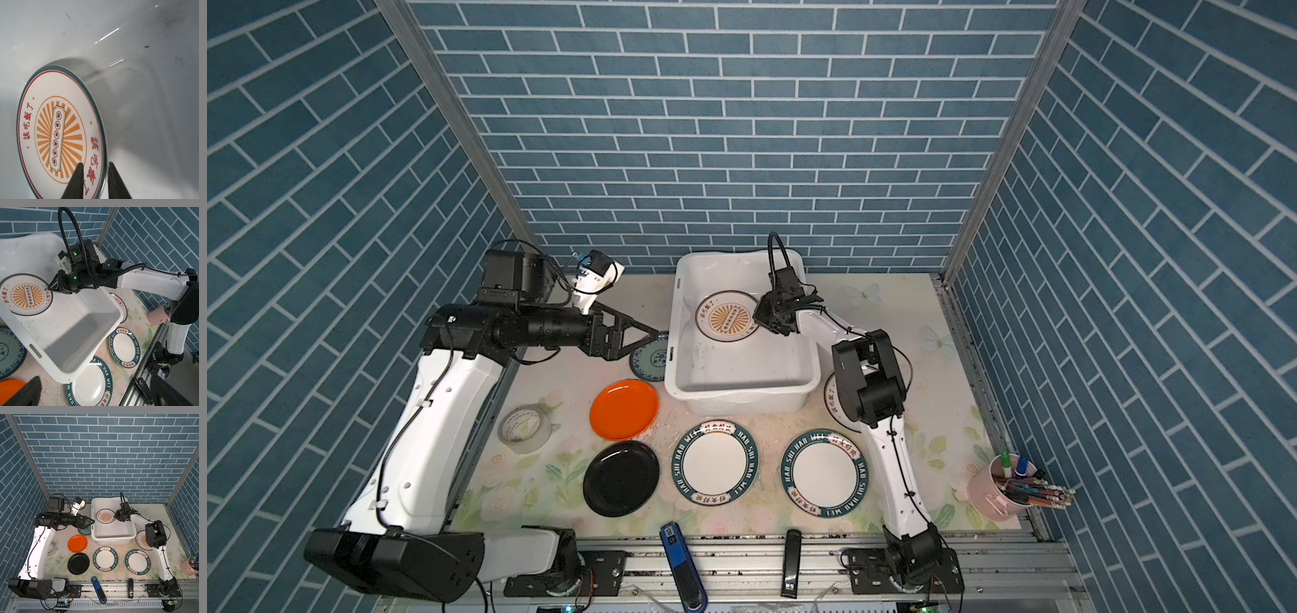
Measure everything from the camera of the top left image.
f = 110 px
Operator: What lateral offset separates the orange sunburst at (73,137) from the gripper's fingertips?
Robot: Left 22 mm
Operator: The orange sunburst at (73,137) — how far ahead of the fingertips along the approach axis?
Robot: About 37 mm
